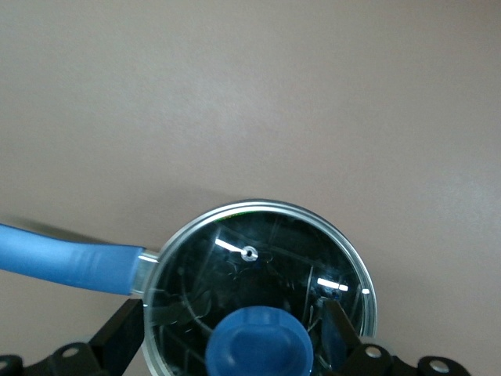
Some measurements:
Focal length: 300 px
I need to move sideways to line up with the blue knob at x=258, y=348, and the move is 13 mm to the right.
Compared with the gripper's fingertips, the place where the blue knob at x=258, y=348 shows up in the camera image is lower.
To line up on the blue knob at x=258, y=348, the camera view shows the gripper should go down.
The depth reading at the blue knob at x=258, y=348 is 156 mm.
